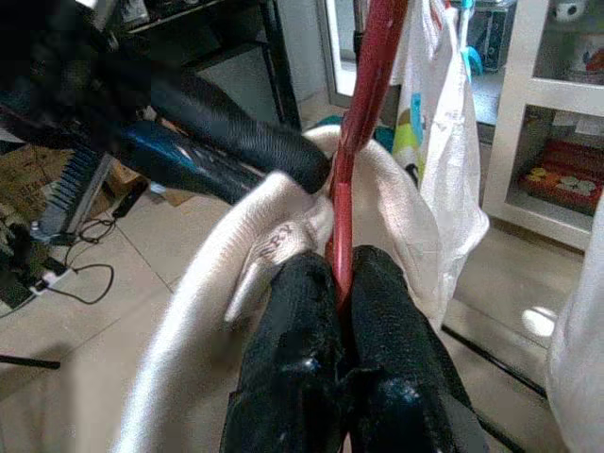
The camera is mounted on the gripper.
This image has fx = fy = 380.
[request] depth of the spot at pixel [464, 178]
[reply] Approximately 47 centimeters
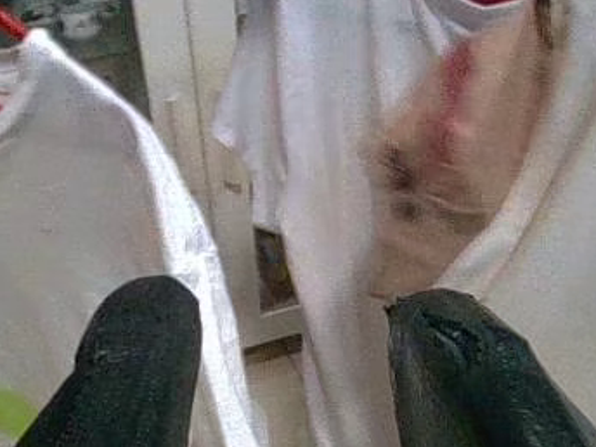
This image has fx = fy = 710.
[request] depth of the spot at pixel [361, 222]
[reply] Approximately 65 centimeters
